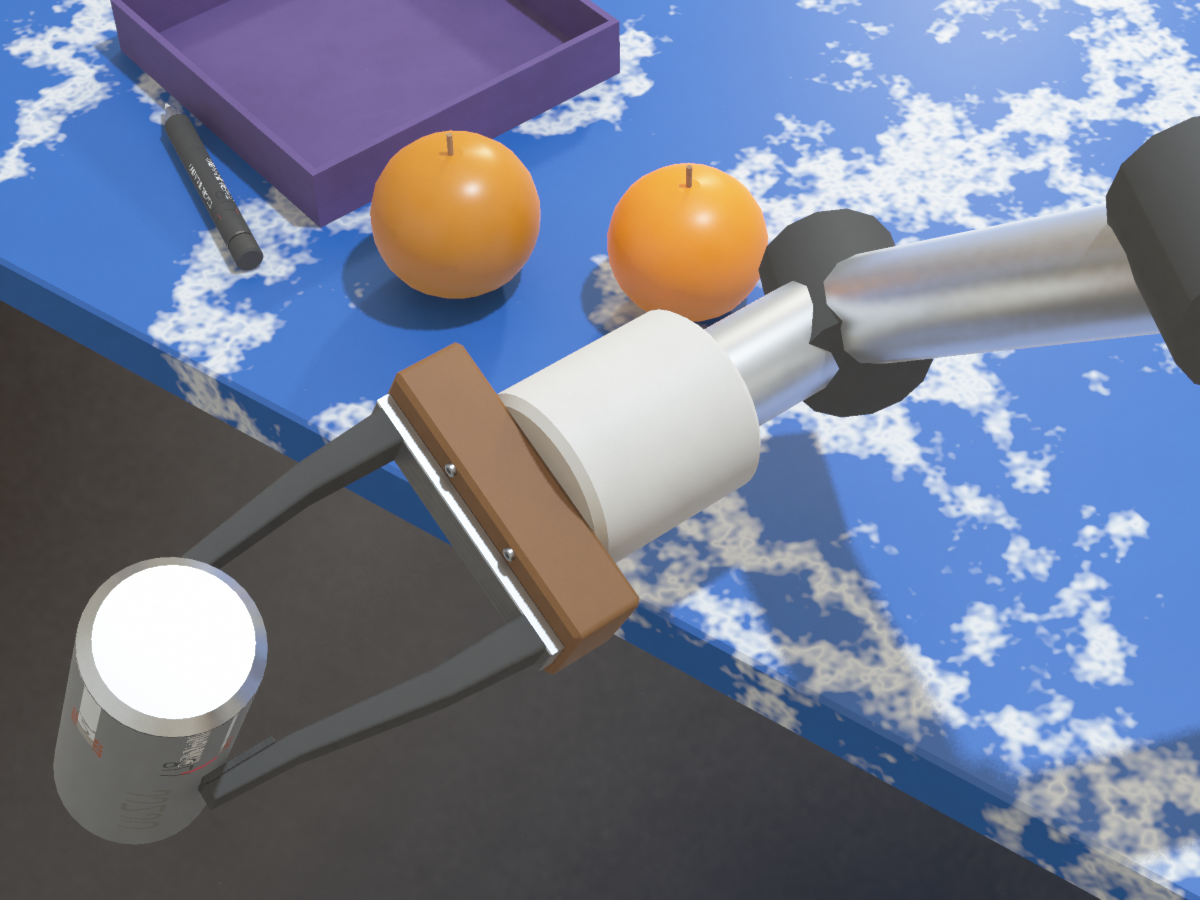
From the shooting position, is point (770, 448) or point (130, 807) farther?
point (770, 448)

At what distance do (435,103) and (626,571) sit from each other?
0.300 m

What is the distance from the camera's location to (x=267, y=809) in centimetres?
161.9

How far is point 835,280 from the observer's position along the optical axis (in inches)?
29.73

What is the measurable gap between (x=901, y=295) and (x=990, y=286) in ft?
0.173

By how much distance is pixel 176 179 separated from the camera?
986 mm

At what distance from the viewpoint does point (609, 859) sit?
1.585 metres

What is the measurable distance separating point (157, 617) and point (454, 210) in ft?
1.058

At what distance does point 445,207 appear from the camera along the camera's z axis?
0.880 meters

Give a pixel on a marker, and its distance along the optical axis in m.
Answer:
(212, 190), 0.961 m

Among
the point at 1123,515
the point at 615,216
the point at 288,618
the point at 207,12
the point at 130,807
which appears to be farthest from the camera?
the point at 288,618

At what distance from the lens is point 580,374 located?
2.338 feet

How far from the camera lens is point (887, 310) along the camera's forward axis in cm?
72.0

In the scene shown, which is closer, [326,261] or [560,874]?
[326,261]

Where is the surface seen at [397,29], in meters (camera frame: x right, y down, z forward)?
(-0.100, -0.207, 1.057)

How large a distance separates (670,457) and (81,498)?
1.221 metres

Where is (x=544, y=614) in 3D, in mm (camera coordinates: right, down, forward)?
(-18, 53, 695)

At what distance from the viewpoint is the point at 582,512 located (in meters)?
0.702
